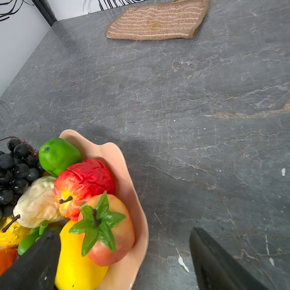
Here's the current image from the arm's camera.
Q: sideways offset the strawberry at (108, 231) vs gripper
A: 0.5 inches to the left
Q: Checking: how far is the strawberry at (108, 231) from my camera right now?
1: 2.4 inches
2: 5.5 inches
3: 3.6 inches
A: 2
